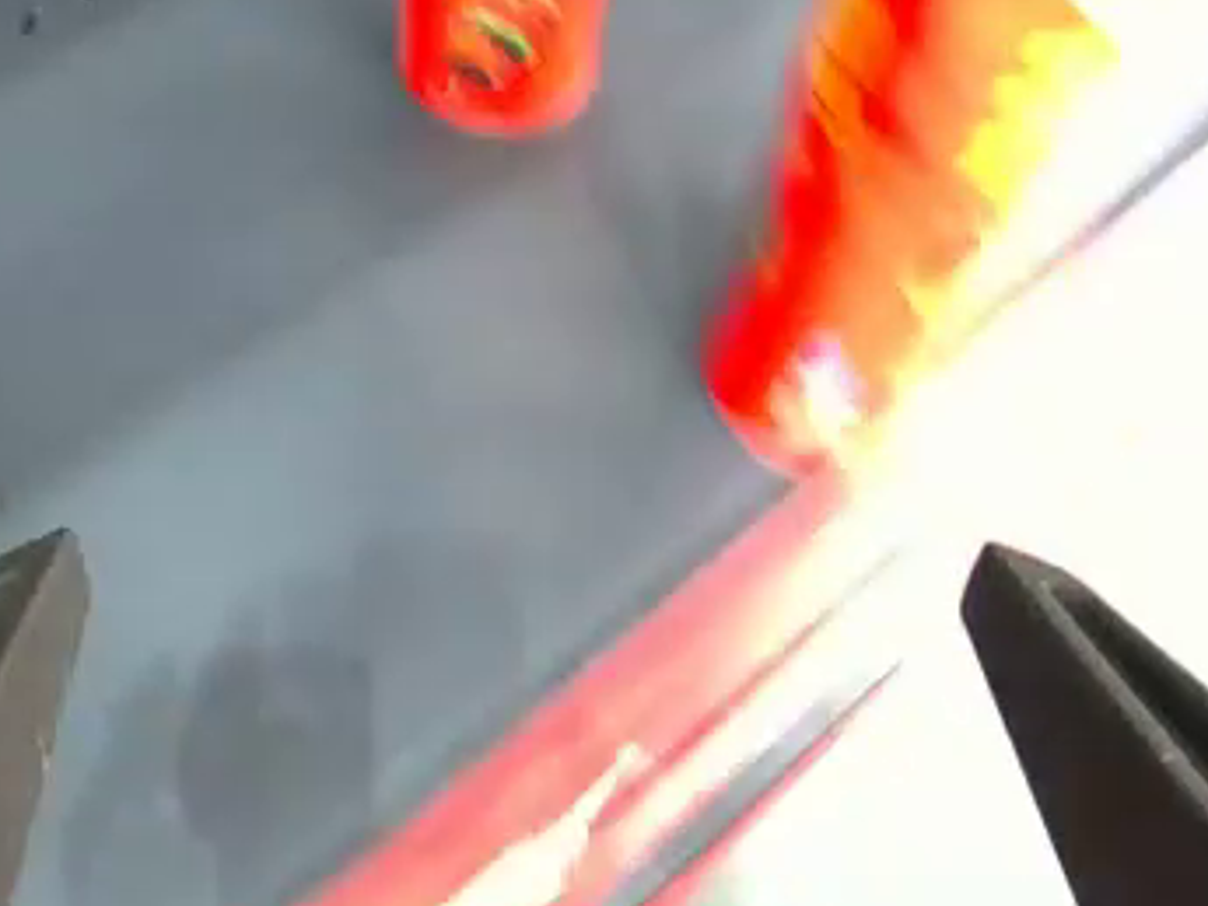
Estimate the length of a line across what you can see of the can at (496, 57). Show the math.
Real size ≈ 6.7 cm
Edge pixels: (400, 57), (600, 57)
Size in the image = 600 − 400 = 200 px
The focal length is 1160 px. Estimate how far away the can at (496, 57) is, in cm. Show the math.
Depth = focal length × real size / size in the image = 1160 × 6.7 / 200 = 38.9 cm
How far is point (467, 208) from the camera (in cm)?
38.7
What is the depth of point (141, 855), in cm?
29.3
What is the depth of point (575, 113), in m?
0.392
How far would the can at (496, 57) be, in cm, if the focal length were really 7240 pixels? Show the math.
Depth = focal length × real size / size in the image = 7240 × 6.7 / 200 = 242.5 cm
